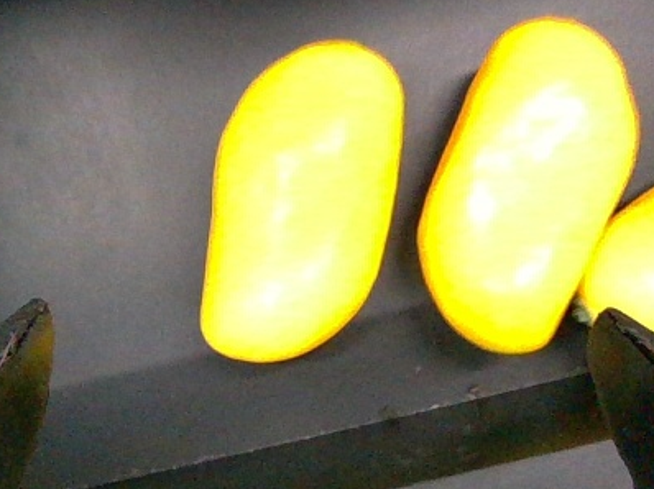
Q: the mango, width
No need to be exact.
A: roughly 54 mm
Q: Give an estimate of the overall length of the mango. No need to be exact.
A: 94 mm.
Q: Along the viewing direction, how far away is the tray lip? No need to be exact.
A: 197 mm.
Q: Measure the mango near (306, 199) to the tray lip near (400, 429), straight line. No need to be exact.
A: My estimate is 77 mm.
